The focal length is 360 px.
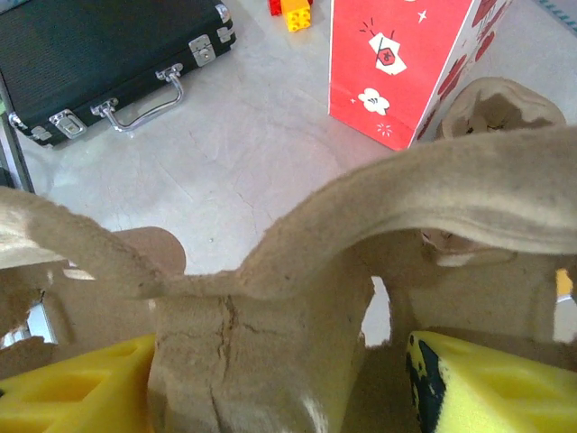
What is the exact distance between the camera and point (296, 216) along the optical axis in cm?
5.8

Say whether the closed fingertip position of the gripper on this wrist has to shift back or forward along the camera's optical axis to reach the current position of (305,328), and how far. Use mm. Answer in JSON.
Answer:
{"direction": "back", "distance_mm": 26}

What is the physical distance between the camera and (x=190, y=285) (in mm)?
65

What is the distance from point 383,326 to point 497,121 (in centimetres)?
25.9

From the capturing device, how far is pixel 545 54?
0.45 m

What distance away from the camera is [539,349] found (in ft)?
0.28

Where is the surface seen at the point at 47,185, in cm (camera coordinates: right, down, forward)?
(-30.7, -4.2, 45.5)

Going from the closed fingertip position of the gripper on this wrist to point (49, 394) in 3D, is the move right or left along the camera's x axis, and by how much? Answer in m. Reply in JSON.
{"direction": "left", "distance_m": 0.047}

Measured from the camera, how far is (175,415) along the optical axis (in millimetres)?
64

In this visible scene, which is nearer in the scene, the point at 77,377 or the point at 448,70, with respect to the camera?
the point at 77,377

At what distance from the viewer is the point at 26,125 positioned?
1.373 ft

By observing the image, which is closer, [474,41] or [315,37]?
[474,41]

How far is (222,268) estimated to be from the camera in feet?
1.30

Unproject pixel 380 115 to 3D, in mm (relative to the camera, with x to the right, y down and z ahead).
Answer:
(106, -112, 388)

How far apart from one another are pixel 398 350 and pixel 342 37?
12.15 inches

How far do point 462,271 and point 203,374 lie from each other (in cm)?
6.4

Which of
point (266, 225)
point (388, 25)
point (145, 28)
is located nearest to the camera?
point (388, 25)

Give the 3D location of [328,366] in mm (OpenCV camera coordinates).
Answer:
(9, 30, 70)

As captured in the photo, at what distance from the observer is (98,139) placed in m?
0.47

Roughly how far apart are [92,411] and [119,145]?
1.521ft

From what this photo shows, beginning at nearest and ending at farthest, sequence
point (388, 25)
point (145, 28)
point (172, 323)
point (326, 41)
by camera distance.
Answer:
point (172, 323)
point (388, 25)
point (145, 28)
point (326, 41)

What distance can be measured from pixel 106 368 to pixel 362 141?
403 millimetres

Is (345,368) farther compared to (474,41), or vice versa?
(474,41)

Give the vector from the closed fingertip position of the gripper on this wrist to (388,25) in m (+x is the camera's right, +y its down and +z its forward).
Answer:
(0.083, -0.192, 0.195)

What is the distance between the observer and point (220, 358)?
0.213ft

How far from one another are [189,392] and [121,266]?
2.6cm

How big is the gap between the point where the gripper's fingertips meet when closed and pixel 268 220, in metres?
0.32
